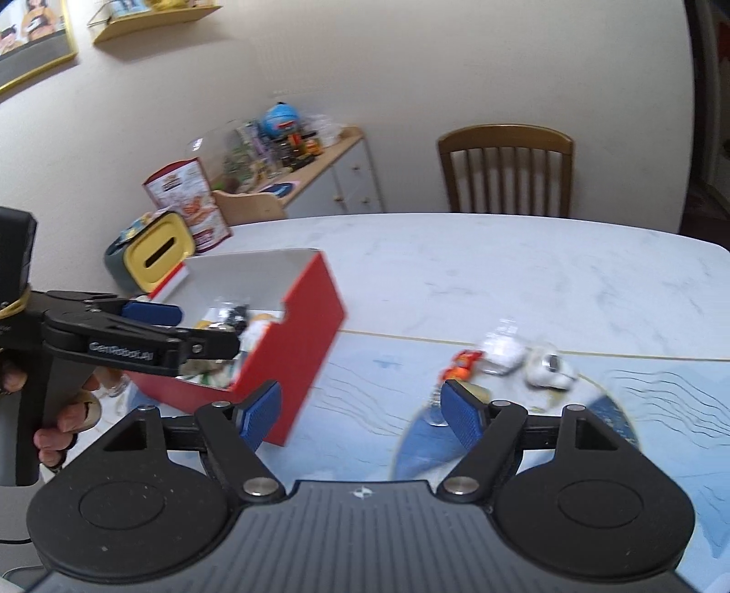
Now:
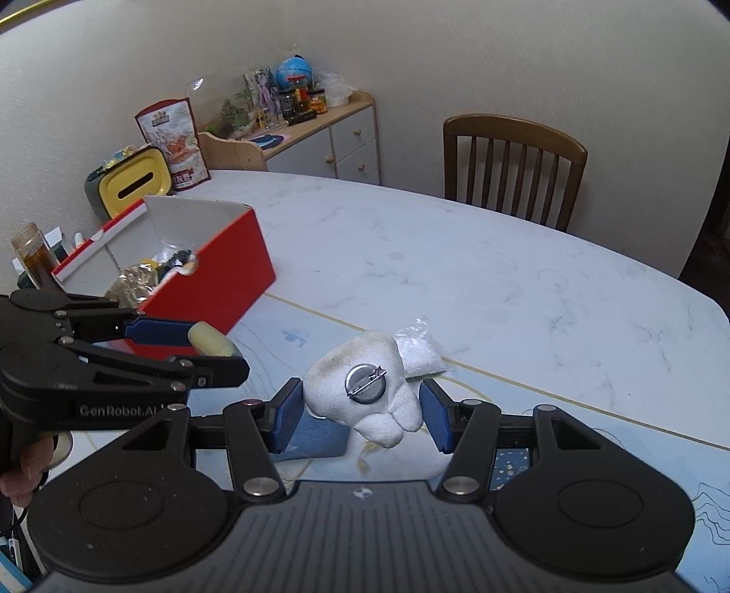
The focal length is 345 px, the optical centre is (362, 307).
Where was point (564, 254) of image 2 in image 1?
[589, 239]
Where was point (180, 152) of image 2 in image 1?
[197, 213]
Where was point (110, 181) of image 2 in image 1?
[133, 251]
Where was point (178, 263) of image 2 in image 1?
[240, 319]
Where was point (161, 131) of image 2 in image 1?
[174, 194]
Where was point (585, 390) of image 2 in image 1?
[643, 345]
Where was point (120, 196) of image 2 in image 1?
[146, 265]
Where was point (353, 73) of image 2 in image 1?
[339, 110]
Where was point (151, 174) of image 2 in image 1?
[173, 238]
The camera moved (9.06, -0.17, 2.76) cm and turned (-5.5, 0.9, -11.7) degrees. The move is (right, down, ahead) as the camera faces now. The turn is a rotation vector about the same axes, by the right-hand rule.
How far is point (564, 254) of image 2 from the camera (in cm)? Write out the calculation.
Match in image 1: (589, 239)
Lens distortion: too large to triangulate
Depth ≈ 43.2 cm
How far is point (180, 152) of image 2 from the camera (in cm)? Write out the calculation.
Match in image 1: (197, 213)
Lens distortion: too large to triangulate
Depth ≈ 68.1 cm
